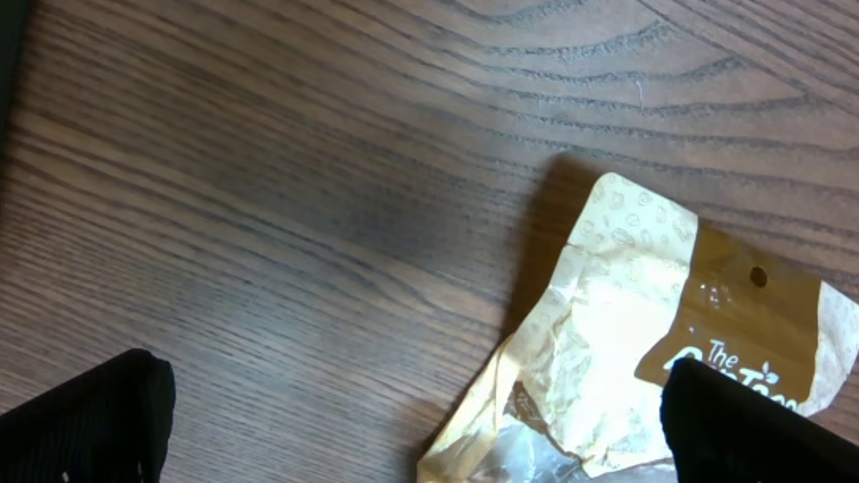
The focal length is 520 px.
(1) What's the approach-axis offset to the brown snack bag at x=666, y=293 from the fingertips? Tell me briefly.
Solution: 7.0 centimetres from the fingertips.
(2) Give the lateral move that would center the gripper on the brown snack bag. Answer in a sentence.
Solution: It comes to 8.6 centimetres to the right.
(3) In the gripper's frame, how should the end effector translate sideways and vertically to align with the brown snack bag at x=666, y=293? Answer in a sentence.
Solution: You'd move 8.6 centimetres to the right and 3.2 centimetres down.
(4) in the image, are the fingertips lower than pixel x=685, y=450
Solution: No.
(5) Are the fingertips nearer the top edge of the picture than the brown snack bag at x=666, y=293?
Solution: No.
